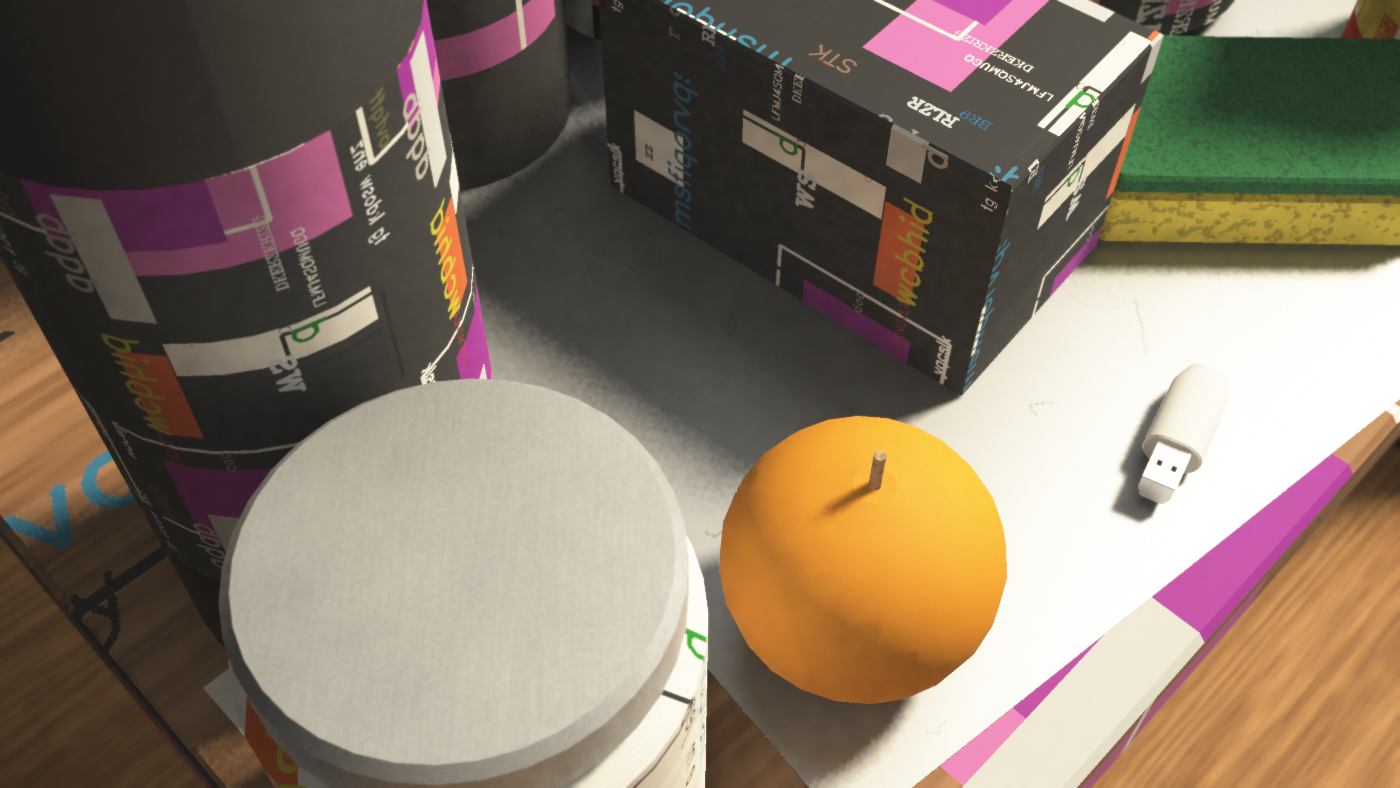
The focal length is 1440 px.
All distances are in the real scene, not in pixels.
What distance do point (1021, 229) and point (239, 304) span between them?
0.594 ft

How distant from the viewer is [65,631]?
131.6 cm

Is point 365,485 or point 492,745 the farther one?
point 365,485

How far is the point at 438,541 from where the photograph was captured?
8.57 inches

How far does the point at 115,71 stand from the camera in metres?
0.181

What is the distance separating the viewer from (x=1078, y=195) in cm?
35.1

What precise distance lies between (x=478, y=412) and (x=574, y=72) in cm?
22.9

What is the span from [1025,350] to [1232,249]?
7.1 centimetres

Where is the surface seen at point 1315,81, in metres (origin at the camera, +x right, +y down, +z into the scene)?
(0.170, -0.086, 0.398)

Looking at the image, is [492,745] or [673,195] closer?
[492,745]

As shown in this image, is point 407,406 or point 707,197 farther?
point 707,197

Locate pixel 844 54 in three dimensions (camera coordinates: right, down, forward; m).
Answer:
(0.033, -0.078, 0.332)

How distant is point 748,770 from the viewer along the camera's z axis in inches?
11.96

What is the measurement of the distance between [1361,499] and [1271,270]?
1.140m

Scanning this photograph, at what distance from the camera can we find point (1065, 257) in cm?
37.3

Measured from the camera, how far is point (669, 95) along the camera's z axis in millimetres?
363

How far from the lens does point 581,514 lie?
8.69 inches
